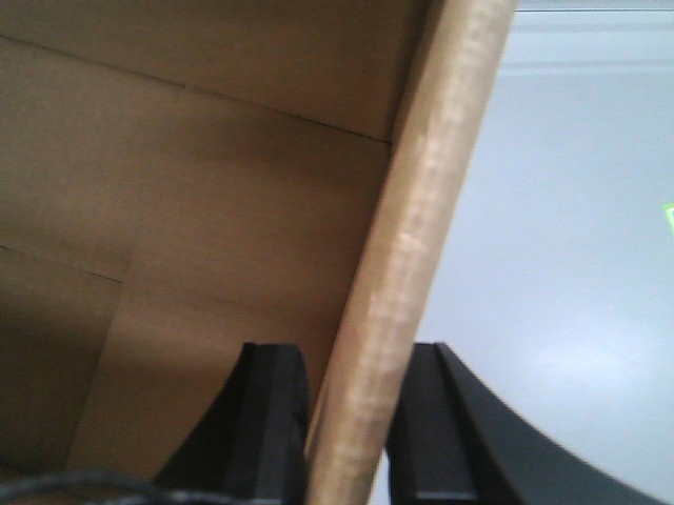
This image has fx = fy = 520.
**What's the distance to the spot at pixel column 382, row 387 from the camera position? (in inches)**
Roughly 3.3 inches from the viewpoint.

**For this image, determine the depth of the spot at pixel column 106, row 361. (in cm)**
31.5 centimetres.

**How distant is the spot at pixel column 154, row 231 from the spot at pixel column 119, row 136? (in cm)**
6.2 centimetres

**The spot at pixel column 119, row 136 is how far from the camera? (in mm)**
That's 318 millimetres.

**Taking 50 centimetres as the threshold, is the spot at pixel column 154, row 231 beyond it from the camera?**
no

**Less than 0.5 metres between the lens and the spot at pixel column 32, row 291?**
yes

